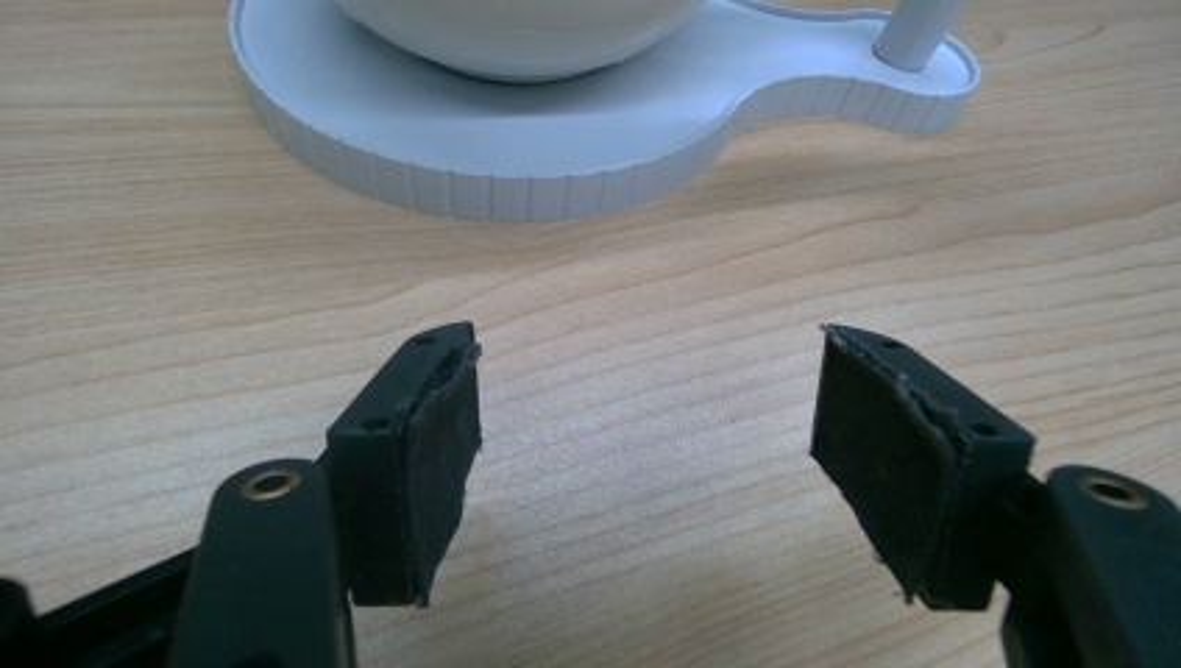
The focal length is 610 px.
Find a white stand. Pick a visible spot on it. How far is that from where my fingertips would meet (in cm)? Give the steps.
Where the fingertips would meet: pixel (642, 374), depth: about 11.4 cm
White stand: pixel (558, 137), depth: about 17.0 cm
Forward = object depth - fingertip depth = 17.0 - 11.4 = 5.6 cm
Right of the fingertips: about -1.9 cm
Down from the fingertips: about -6.3 cm
Straight-line distance = sqrt(forward^2 + right^2 + down^2) = sqrt(5.6^2 + (-1.9)^2 + (-6.3)^2) = 8.6 cm
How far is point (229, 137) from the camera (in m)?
0.172
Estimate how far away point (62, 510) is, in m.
0.111
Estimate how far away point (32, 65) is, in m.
0.179
